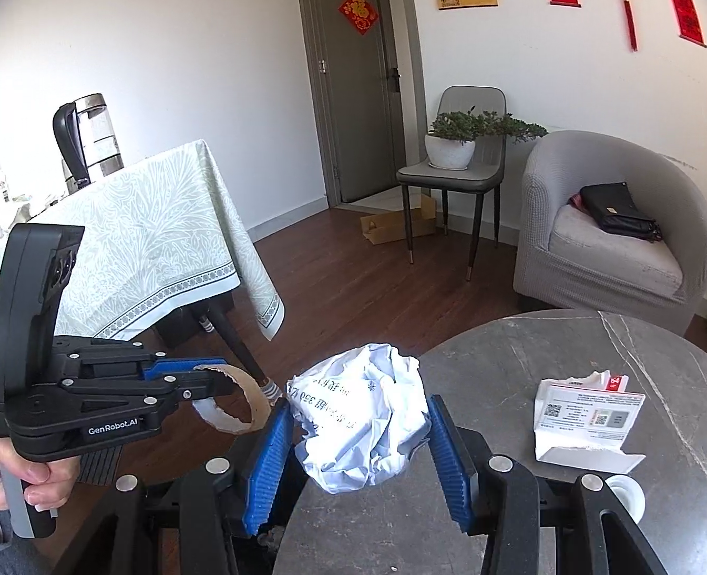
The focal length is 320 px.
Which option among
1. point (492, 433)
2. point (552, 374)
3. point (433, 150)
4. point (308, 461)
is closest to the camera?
point (308, 461)

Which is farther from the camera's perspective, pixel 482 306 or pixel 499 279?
pixel 499 279

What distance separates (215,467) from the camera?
0.069m

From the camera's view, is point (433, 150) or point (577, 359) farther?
point (433, 150)

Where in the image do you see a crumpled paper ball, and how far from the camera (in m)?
(362, 416), 0.098 m

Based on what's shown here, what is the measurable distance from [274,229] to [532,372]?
207.5cm

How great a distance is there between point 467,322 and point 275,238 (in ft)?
4.572

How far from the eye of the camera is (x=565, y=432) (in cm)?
16.8

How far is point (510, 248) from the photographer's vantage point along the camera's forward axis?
1.534 m

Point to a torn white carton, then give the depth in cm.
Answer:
(588, 424), 15.8 cm

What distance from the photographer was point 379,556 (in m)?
0.130

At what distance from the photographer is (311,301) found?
1.321m

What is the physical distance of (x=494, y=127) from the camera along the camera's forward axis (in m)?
1.141

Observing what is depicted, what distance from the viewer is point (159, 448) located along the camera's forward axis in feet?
2.449

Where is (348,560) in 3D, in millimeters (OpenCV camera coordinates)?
(-3, 148, 130)

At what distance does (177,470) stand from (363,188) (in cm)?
232.1

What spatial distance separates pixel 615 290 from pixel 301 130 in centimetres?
202.9

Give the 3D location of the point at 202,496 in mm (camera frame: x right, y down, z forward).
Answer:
(-36, 48, 58)

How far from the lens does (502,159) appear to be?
1.252 metres
